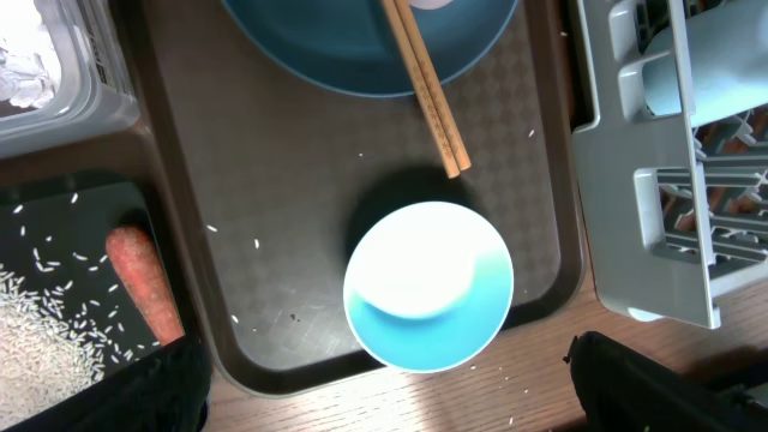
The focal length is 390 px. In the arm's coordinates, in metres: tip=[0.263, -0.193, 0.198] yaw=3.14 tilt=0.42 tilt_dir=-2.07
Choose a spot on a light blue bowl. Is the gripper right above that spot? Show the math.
Light blue bowl: pixel (427, 343)
Going straight down, the gripper lands at: (329, 237)
Gap right in the image ≈ 0.071 m
Gap up in the image ≈ -0.079 m
Image right, in the arm's axes = (cos(yaw), sin(yaw)) = (cos(3.14), sin(3.14)) = (-1.000, 0.002)
Image up, in the arm's axes = (-sin(yaw), cos(yaw)) = (-0.002, -1.000)
Move = gap right × image right + gap up × image up = 0.071 × (-1.000, 0.002) + (-0.079) × (-0.002, -1.000) = (-0.071, 0.079) m
New position = tip + move = (0.263, -0.193) + (-0.071, 0.079) = (0.192, -0.114) m
Length of the move = √((-0.071)² + 0.079²) = 0.106 m
Lined up (within 0.02 m)? 0.106 ≥ 0.02, so no
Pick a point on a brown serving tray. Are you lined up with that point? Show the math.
Brown serving tray: pixel (294, 160)
Going straight down, the gripper lands at: (329, 237)
Gap right in the image ≈ -0.025 m
Gap up in the image ≈ 0.057 m
Image right, in the arm's axes = (cos(yaw), sin(yaw)) = (cos(3.14), sin(3.14)) = (-1.000, 0.002)
Image up, in the arm's axes = (-sin(yaw), cos(yaw)) = (-0.002, -1.000)
Move = gap right × image right + gap up × image up = -0.025 × (-1.000, 0.002) + 0.057 × (-0.002, -1.000) = (0.025, -0.057) m
New position = tip + move = (0.263, -0.193) + (0.025, -0.057) = (0.288, -0.250) m
Length of the move = √(0.025² + (-0.057)²) = 0.062 m
Lined up (within 0.02 m)? 0.062 ≥ 0.02, so no
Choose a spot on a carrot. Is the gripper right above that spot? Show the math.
Carrot: pixel (132, 252)
Going straight down, the gripper lands at: (329, 237)
Gap right in the image ≈ -0.127 m
Gap up in the image ≈ -0.004 m
Image right, in the arm's axes = (cos(yaw), sin(yaw)) = (cos(3.14), sin(3.14)) = (-1.000, 0.002)
Image up, in the arm's axes = (-sin(yaw), cos(yaw)) = (-0.002, -1.000)
Move = gap right × image right + gap up × image up = -0.127 × (-1.000, 0.002) + (-0.004) × (-0.002, -1.000) = (0.127, 0.004) m
New position = tip + move = (0.263, -0.193) + (0.127, 0.004) = (0.390, -0.189) m
Length of the move = √(0.127² + 0.004²) = 0.127 m
Lined up (within 0.02 m)? 0.127 ≥ 0.02, so no
